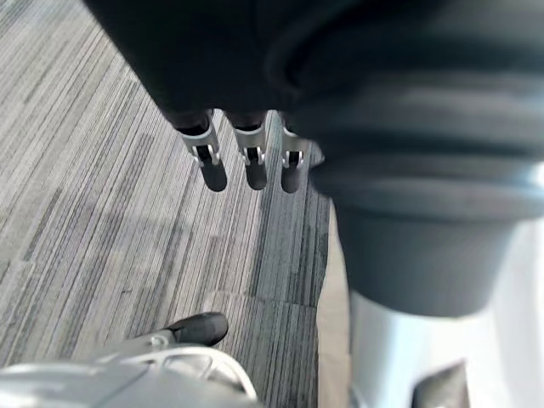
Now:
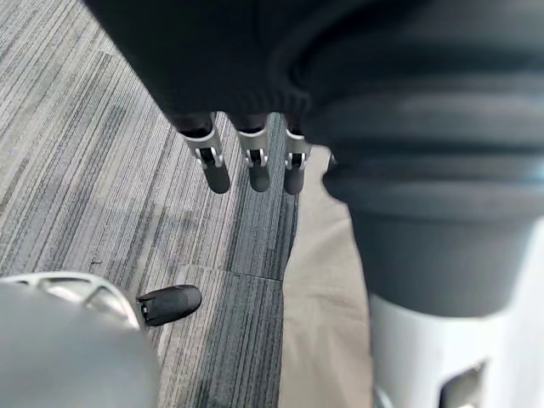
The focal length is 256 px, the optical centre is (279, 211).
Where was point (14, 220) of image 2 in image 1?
[47, 250]
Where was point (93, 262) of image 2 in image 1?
[123, 290]
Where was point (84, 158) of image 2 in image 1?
[115, 186]
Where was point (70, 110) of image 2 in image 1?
[102, 138]
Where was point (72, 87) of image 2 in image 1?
[103, 116]
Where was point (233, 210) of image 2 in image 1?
[257, 233]
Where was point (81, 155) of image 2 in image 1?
[112, 184]
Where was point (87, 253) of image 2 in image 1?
[117, 282]
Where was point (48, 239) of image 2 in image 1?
[81, 268]
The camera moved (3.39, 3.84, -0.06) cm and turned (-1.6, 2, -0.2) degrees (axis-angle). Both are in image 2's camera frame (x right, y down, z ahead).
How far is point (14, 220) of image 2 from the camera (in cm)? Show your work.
Match in image 1: (47, 250)
Lens distortion: small
Corrected for the turn = (47, 250) rotated by (1.6, -2, 0.2) degrees = (31, 243)
Disparity in y = 243 - 220 = 23 px
Pixels from centre = 243 - 211 = 32 px
Depth = (focal length * move down - pixels from centre * move ahead) / disparity = (256 * 3.84 - 32 * (-0.06)) / 23 = (983.04 - (-1.92)) / 23 = 984.96 / 23 = 42.8 cm
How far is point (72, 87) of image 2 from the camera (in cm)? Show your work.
Match in image 1: (103, 116)
Lens distortion: small
Corrected for the turn = (103, 116) rotated by (1.6, -2, 0.2) degrees = (88, 105)
Disparity in y = 105 - 87 = 18 px
Pixels from centre = 105 - 211 = -106 px
Depth = (focal length * move down - pixels from centre * move ahead) / disparity = (256 * 3.84 - (-106) * (-0.06)) / 18 = (983.04 - 6.36) / 18 = 976.68 / 18 = 54.3 cm
